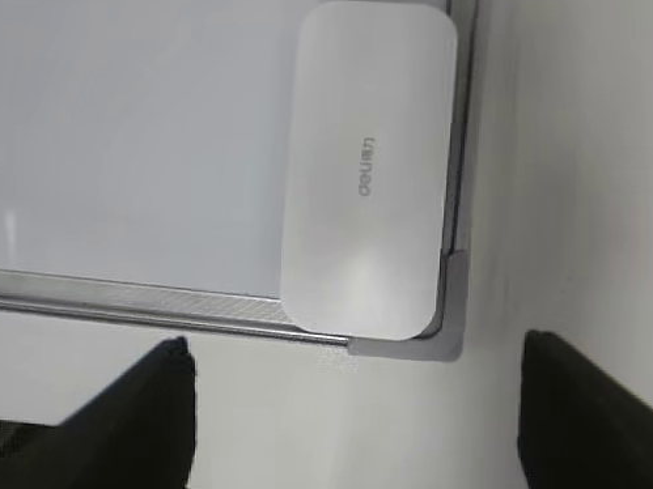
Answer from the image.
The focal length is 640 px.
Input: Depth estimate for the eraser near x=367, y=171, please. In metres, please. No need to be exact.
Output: 0.26m
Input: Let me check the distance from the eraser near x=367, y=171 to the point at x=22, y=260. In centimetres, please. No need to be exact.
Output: 16cm
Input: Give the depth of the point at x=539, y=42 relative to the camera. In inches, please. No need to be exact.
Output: 11in
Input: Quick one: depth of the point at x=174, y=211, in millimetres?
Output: 285mm
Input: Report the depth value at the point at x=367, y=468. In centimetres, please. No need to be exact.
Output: 28cm
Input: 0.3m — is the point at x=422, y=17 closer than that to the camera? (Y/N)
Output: Y
